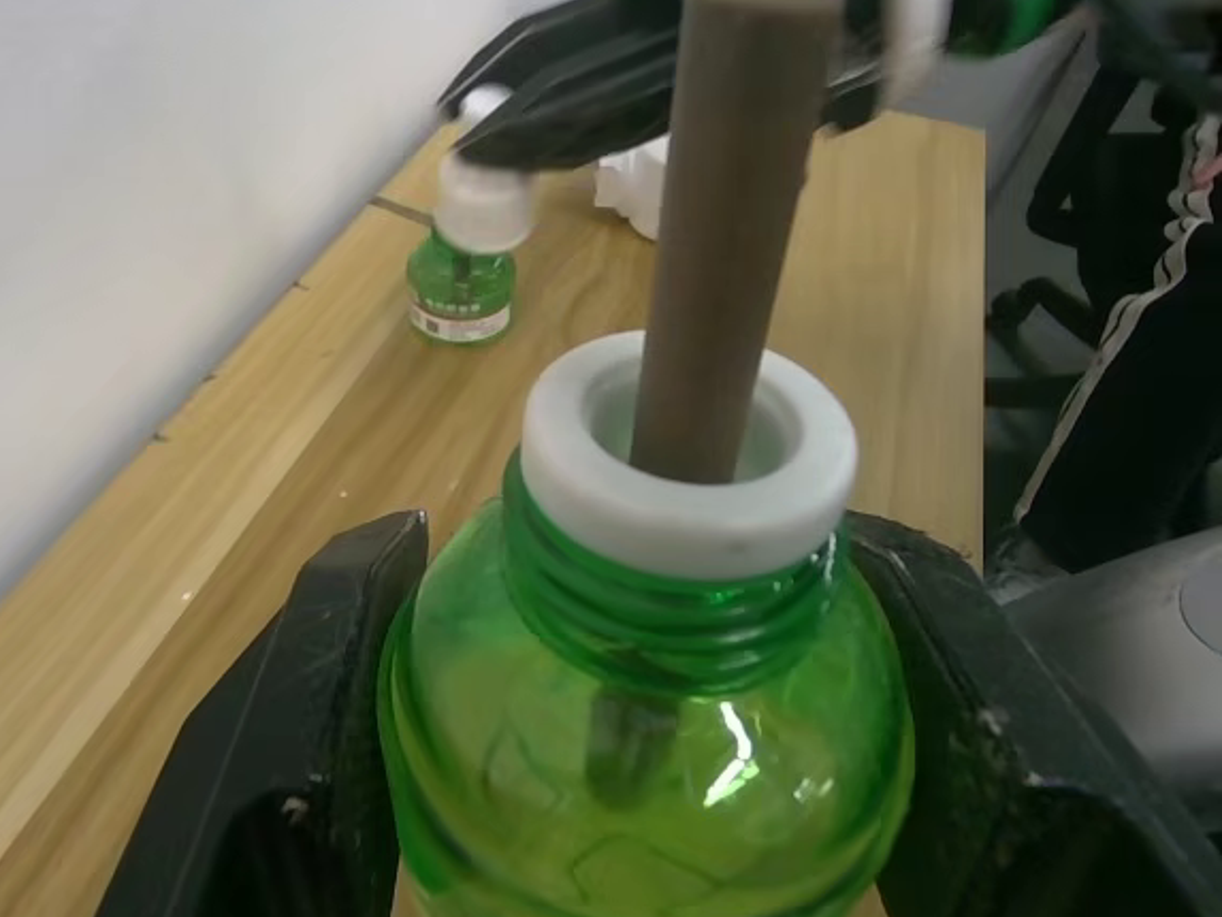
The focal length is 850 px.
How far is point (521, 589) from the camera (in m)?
0.07
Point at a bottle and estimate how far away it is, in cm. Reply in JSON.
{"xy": [461, 271], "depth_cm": 31.2}
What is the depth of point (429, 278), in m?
0.32
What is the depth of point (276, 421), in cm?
30.9
